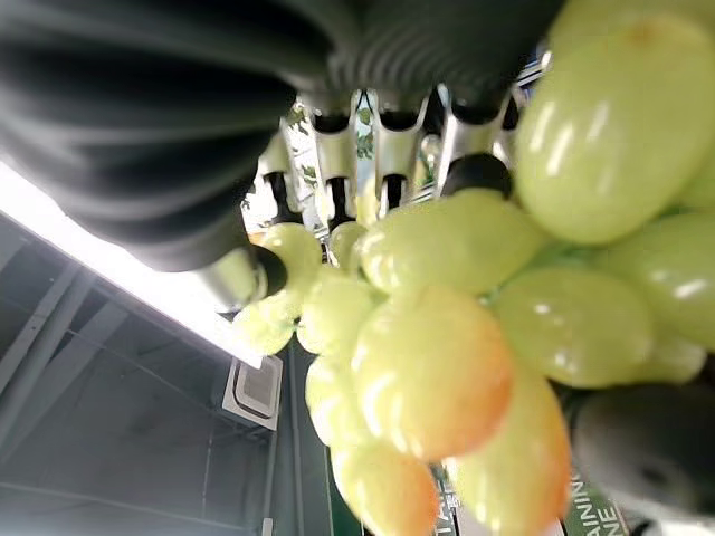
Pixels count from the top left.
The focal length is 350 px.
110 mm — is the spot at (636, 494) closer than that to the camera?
yes
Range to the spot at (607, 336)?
80 mm
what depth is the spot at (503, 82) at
78 mm
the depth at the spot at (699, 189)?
71 mm
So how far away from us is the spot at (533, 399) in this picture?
89 mm
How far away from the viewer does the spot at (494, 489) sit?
88 mm
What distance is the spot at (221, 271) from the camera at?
86 mm
